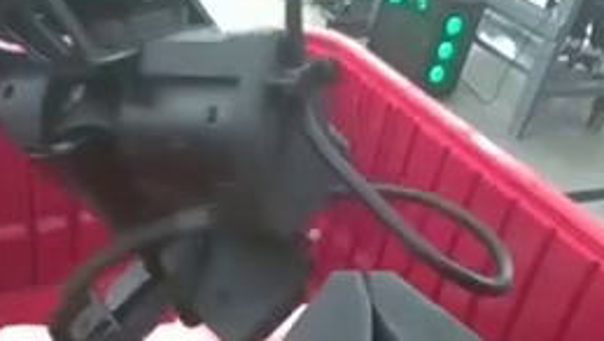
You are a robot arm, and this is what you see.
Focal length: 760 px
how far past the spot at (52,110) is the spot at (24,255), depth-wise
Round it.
around 27 centimetres
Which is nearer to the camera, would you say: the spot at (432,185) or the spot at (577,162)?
the spot at (432,185)
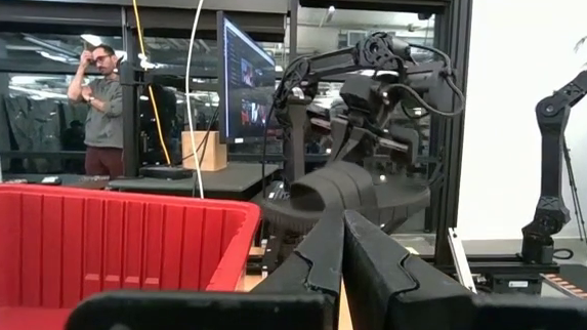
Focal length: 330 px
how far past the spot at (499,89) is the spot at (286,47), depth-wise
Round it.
around 249 centimetres
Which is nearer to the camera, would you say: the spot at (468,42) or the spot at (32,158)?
the spot at (468,42)
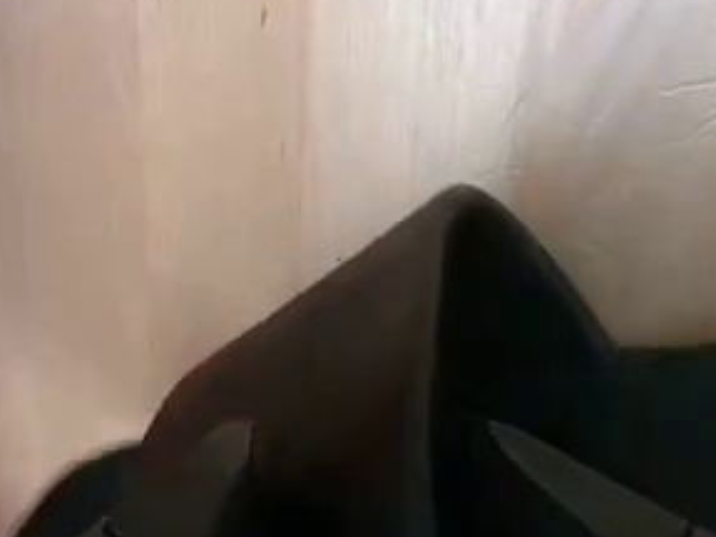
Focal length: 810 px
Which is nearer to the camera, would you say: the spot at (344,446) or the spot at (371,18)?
the spot at (344,446)
